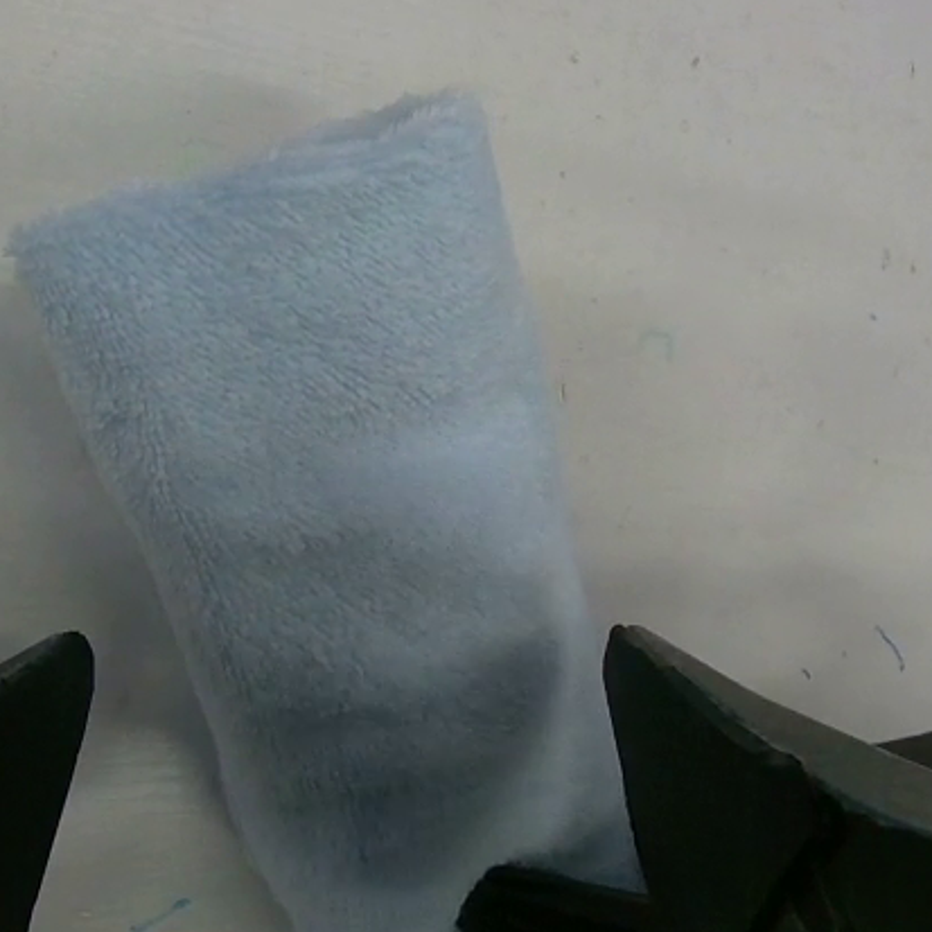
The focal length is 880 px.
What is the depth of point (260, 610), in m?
0.14
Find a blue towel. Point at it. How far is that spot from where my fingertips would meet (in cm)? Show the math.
Where the fingertips would meet: at (349, 644), depth ≈ 14.8 cm
Blue towel: at (296, 335), depth ≈ 12.5 cm
Forward = object depth − fingertip depth = 12.5 − 14.8 = -2.3 cm
Right of the fingertips ≈ -0.6 cm
Down from the fingertips ≈ -4.8 cm
Straight-line distance = √(forward² + right² + down²) = √((-2.3)² + (-0.6)² + (-4.8)²) = 5.4 cm
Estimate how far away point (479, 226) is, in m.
0.13
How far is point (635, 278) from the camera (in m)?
0.24
